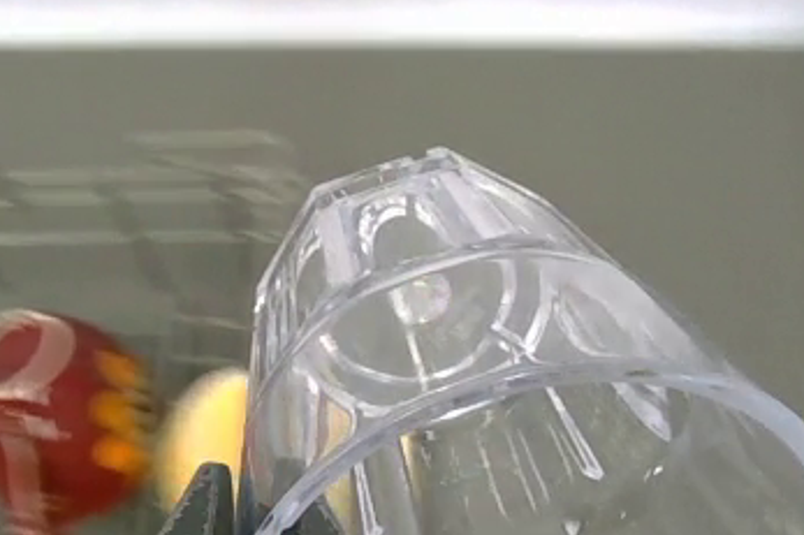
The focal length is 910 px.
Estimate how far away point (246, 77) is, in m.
0.667
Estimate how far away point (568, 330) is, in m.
0.135
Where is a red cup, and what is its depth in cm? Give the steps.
Pixel: (54, 399)
Edge pixels: (8, 310), (103, 511)
Span in pixels = sqrt((103 - 8)^2 + (511 - 310)^2) = 222 px
Real span: about 11.7 cm
Depth = focal length * real span / span in pixels = 910 * 11.7 / 222 = 48.0 cm
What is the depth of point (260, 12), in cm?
67.4
